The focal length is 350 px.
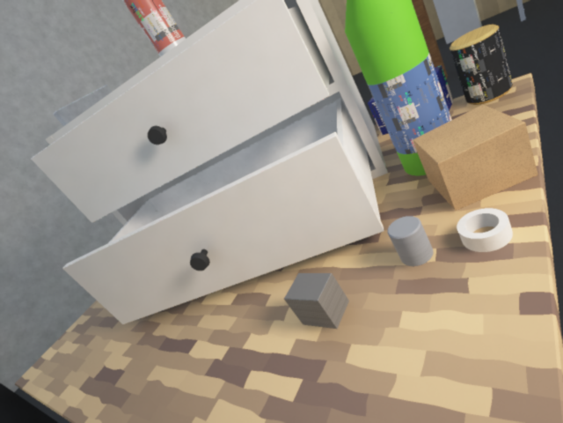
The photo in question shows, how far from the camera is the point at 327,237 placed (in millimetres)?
459

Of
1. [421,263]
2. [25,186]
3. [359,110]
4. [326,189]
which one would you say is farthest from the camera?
[25,186]

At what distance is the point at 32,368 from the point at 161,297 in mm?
387

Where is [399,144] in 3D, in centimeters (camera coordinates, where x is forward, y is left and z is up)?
(52.1, -17.8, 10.1)

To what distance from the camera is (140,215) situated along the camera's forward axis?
0.74 metres

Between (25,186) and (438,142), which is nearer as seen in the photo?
(438,142)

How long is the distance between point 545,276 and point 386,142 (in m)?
0.44

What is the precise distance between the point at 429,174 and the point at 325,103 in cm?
38.2

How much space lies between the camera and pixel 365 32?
0.44 metres

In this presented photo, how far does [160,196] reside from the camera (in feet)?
2.53

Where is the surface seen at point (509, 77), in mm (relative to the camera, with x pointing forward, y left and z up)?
(590, -388, 228)

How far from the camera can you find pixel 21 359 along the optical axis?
7.261 feet

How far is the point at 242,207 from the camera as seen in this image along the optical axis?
1.479 feet

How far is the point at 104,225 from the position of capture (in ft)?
8.65

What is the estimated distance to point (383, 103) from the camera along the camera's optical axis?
0.49 meters

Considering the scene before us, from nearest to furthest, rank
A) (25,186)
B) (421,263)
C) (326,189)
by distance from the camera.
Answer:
(421,263) → (326,189) → (25,186)

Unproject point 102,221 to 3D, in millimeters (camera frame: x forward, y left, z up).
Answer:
(2629, 1356, -77)

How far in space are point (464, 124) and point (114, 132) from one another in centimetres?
49.7

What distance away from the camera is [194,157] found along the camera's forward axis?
0.54 metres

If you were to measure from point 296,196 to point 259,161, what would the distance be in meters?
0.28

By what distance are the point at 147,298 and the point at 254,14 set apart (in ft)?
1.48

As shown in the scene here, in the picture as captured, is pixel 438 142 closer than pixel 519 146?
No

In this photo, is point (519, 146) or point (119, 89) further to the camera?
point (119, 89)
